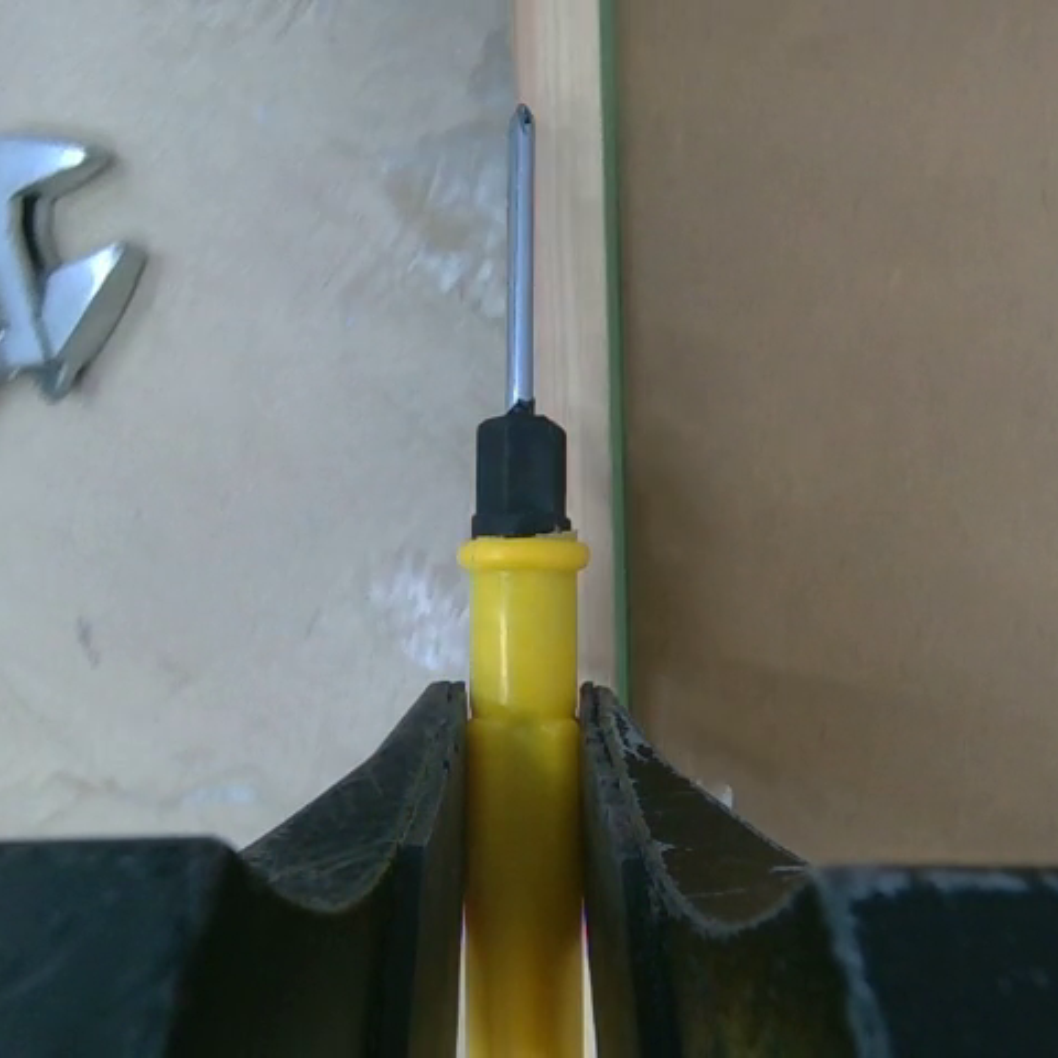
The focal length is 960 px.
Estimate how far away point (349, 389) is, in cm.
19.8
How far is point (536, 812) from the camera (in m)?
0.119
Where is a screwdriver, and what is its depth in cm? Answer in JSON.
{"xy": [525, 556], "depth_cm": 11.9}
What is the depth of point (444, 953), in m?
0.090
